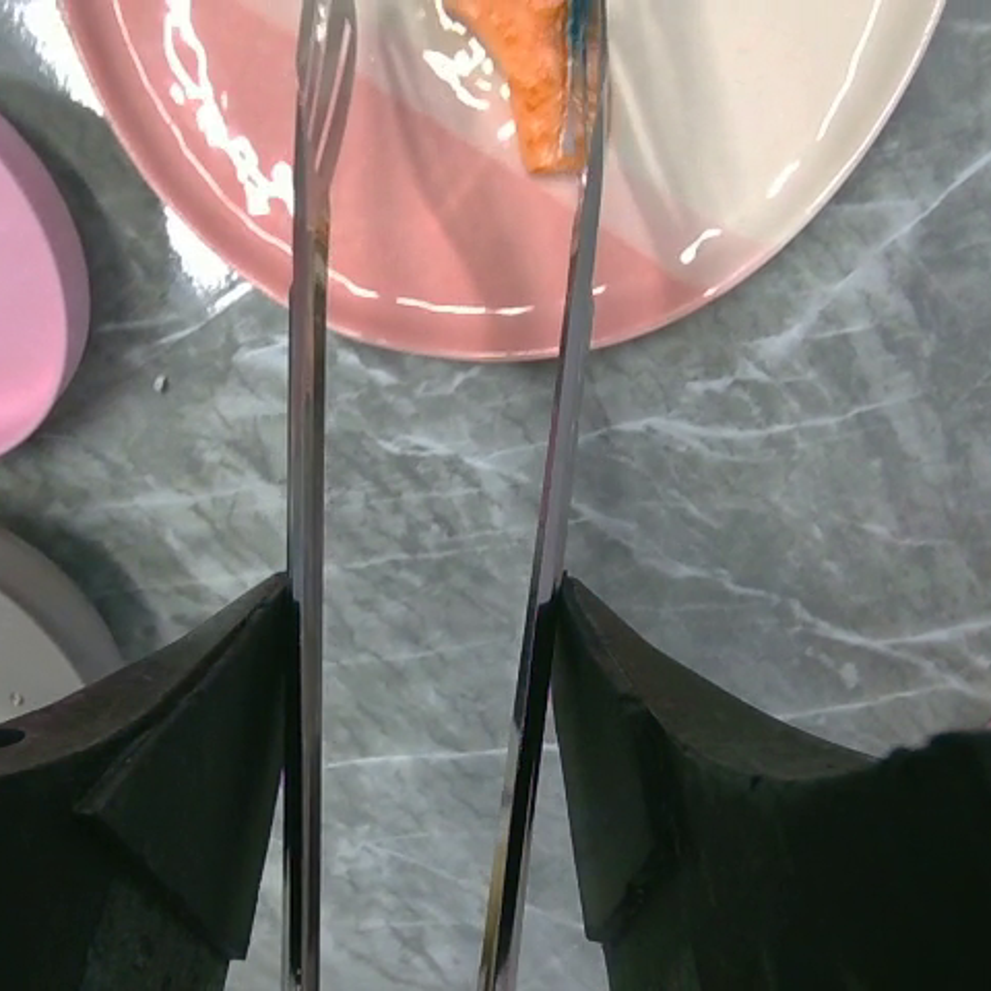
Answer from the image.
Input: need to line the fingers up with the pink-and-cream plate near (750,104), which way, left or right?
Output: right
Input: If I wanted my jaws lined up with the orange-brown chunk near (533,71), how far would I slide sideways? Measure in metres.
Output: right 0.024
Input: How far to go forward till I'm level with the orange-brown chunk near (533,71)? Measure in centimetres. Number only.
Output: 11.6
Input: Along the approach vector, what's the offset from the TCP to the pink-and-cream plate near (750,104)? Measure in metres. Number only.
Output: 0.117
